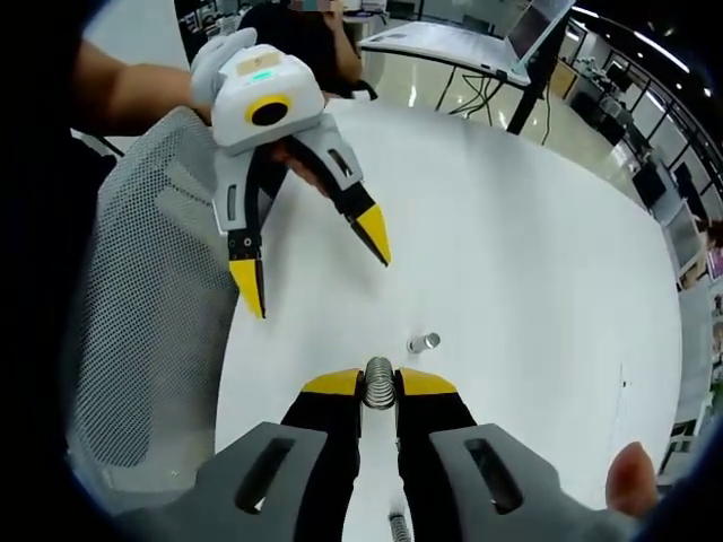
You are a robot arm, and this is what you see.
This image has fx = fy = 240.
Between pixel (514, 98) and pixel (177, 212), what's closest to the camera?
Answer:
pixel (177, 212)
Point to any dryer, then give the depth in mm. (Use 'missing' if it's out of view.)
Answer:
missing
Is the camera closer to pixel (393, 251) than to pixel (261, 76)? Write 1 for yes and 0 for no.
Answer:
0
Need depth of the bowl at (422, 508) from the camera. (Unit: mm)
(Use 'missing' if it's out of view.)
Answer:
missing
